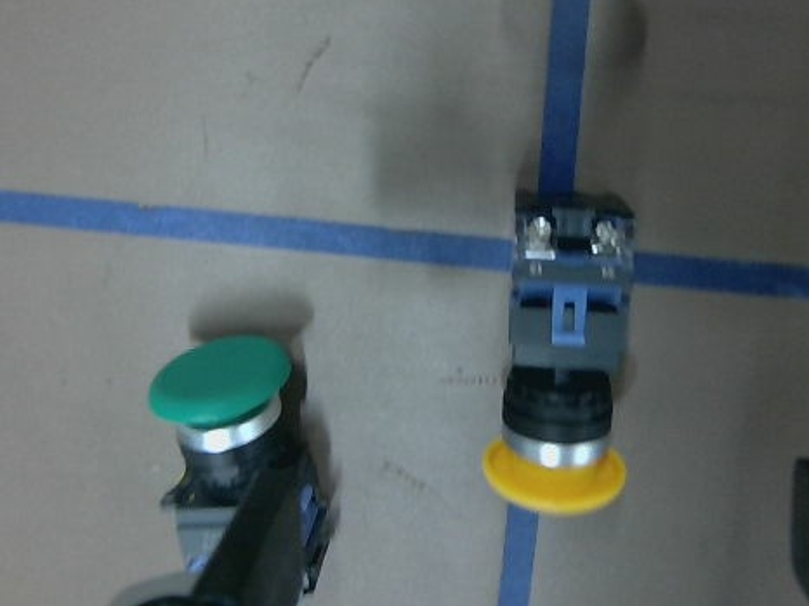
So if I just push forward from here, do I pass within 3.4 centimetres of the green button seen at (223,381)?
nope
